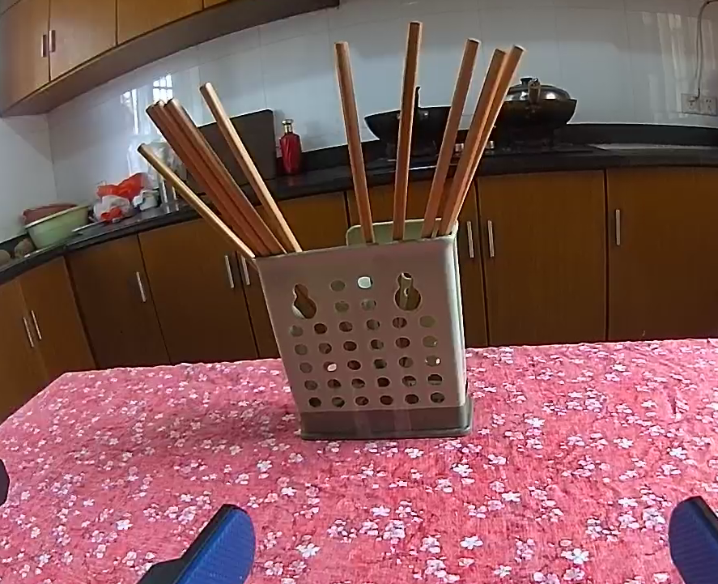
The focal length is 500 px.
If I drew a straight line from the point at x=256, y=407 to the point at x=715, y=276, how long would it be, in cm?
148.3
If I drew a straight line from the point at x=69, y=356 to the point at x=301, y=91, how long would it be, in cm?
136.6
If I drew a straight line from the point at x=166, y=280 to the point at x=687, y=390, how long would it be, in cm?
161.3
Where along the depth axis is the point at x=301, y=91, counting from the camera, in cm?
194.9
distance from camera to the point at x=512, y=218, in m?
1.380
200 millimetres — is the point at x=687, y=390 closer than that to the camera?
no
